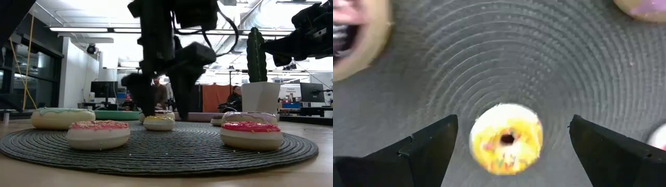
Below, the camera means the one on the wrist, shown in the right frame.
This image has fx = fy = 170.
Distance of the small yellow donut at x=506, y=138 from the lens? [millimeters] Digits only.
98
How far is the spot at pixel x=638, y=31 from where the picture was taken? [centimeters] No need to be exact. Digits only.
12
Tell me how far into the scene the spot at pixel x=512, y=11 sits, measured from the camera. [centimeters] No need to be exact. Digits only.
10
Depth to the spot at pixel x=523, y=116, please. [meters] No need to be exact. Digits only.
0.10
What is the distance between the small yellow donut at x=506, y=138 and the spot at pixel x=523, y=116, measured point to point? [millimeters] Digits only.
17
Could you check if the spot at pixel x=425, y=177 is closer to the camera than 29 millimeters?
no
